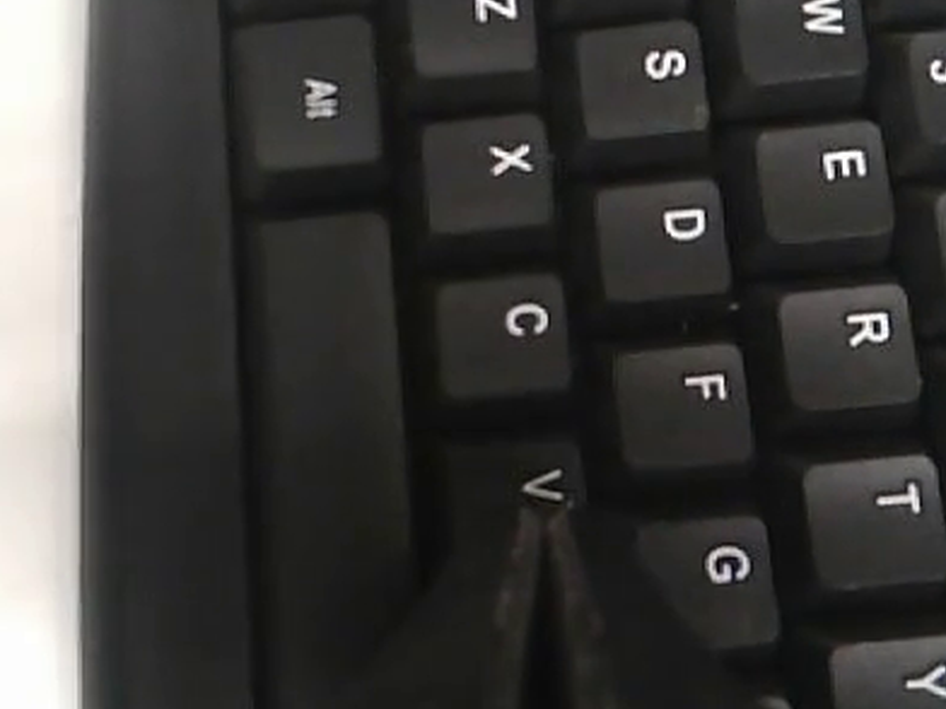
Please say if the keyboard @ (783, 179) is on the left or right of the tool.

right

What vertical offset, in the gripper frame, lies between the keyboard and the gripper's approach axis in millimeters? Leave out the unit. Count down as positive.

-42

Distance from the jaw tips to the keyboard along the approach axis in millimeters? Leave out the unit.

31

